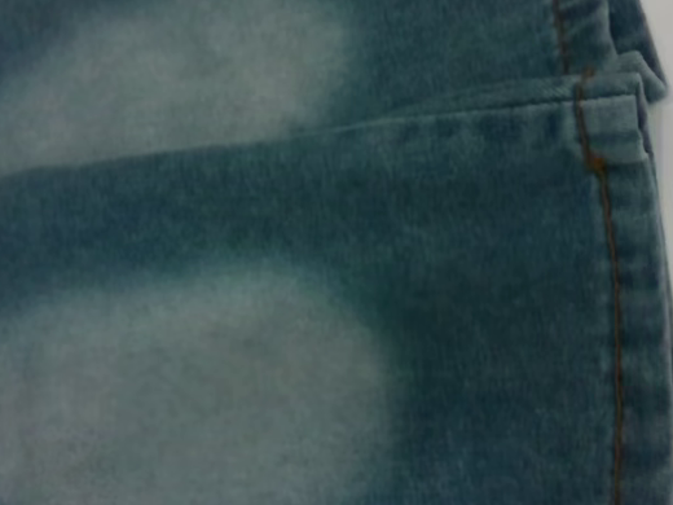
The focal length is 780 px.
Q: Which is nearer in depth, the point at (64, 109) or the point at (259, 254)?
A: The point at (259, 254).
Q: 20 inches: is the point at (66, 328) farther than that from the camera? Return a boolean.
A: False
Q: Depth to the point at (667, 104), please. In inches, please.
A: It's roughly 8.9 inches from the lens.
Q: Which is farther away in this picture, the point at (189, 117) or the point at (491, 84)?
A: The point at (189, 117) is further.
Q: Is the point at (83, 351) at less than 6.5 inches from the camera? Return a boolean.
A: False
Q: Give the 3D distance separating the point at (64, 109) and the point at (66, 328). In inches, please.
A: Roughly 3.8 inches.
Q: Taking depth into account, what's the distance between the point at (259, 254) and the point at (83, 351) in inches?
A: Just about 3.0 inches.
